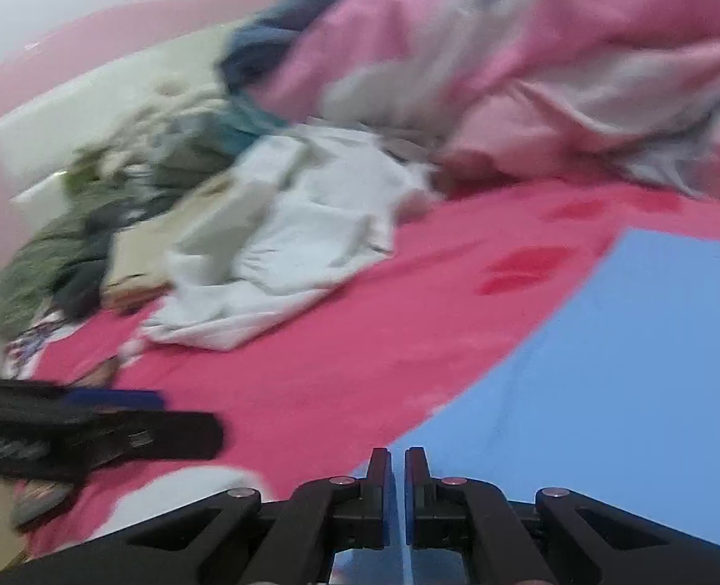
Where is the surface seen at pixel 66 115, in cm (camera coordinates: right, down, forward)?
(-69.0, -43.3, 87.9)

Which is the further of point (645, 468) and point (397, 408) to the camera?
point (397, 408)

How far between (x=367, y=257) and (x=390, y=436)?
0.647 ft

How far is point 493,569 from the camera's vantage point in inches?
2.35

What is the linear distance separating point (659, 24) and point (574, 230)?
22.0cm

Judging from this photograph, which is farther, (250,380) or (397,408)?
(250,380)

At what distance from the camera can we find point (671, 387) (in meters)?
0.162

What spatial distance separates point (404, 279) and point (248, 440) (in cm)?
16.6

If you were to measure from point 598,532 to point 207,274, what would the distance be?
378 millimetres

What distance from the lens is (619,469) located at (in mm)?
138

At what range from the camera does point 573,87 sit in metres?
0.365

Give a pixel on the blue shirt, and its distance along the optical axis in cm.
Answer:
(683,389), 15.8 cm

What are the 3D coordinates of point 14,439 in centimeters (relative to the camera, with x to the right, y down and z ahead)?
(-10.4, 3.9, 10.5)

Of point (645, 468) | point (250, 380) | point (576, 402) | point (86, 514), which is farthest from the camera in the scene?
point (250, 380)

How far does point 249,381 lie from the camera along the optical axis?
0.895 feet

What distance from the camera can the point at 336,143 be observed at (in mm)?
451

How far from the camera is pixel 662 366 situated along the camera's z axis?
17.4 cm

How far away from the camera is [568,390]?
0.182 m
